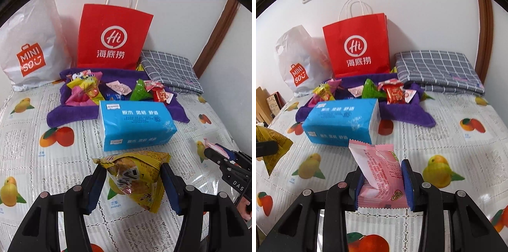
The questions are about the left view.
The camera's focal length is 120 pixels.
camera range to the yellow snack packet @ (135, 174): 9.1 centimetres
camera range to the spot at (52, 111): 22.5 centimetres
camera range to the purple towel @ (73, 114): 24.4 centimetres
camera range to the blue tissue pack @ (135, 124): 21.5 centimetres
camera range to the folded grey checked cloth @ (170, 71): 46.5 centimetres
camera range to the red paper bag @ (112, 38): 30.8 centimetres
